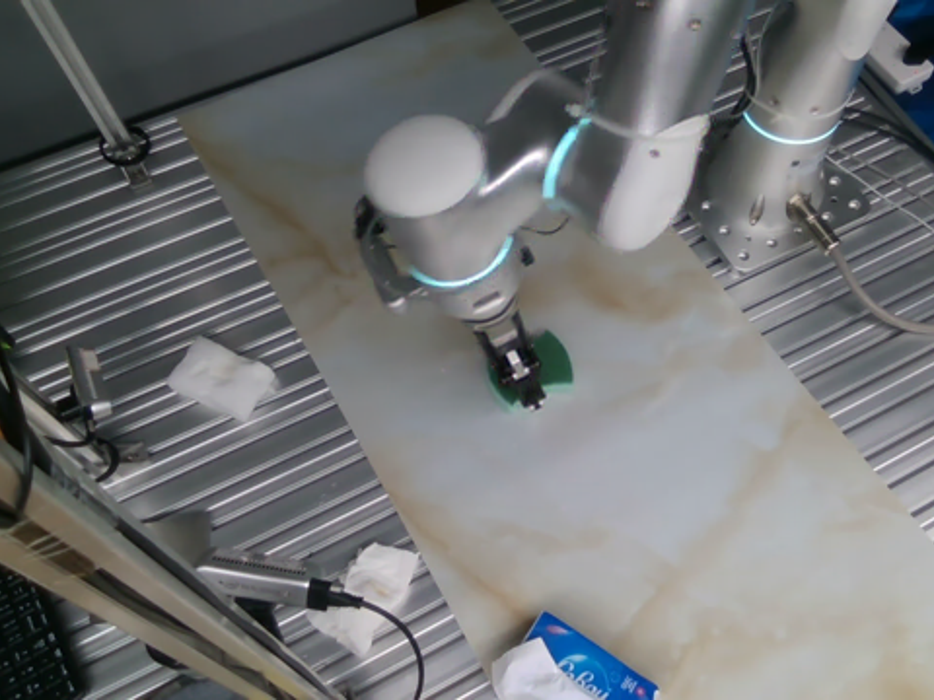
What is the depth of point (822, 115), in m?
1.04
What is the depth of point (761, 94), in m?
1.04
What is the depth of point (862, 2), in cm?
87.6
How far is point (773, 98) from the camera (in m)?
1.03
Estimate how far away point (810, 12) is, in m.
0.92
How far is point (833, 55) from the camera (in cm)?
95.6
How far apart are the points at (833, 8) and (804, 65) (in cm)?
8.7
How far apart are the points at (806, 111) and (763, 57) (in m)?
0.08
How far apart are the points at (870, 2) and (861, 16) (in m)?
0.02
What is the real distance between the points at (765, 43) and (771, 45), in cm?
1.5
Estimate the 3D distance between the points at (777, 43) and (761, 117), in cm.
9.9
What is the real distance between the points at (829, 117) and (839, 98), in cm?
3.0
